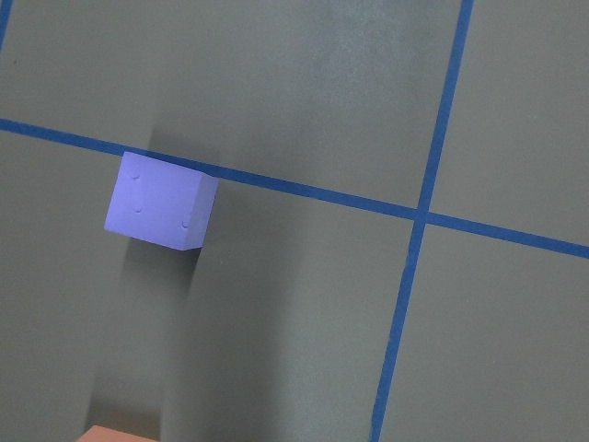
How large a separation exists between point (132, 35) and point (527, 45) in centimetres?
35.0

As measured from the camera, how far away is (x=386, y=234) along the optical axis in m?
0.37

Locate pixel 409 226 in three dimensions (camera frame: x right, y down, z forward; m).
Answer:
(0.099, 0.006, 0.369)

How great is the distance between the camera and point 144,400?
0.37 m

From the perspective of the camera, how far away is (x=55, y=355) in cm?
37.2

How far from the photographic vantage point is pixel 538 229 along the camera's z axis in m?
0.37

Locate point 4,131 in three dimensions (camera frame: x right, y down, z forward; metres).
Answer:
(-0.260, -0.079, 0.378)

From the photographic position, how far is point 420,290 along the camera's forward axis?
1.208ft

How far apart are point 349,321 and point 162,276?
0.17m

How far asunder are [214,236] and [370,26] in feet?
0.76

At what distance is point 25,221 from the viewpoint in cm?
37.6

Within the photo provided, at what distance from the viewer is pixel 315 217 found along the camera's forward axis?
14.61 inches

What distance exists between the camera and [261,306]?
1.213ft

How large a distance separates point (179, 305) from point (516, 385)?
0.30 meters

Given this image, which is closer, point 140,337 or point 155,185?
point 155,185

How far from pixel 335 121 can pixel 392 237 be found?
113mm

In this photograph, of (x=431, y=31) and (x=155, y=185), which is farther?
(x=431, y=31)

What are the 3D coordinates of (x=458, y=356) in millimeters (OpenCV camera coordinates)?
(142, 119, 366)

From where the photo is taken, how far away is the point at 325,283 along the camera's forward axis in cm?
37.0

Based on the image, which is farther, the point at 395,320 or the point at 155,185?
the point at 395,320

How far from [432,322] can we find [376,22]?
267mm
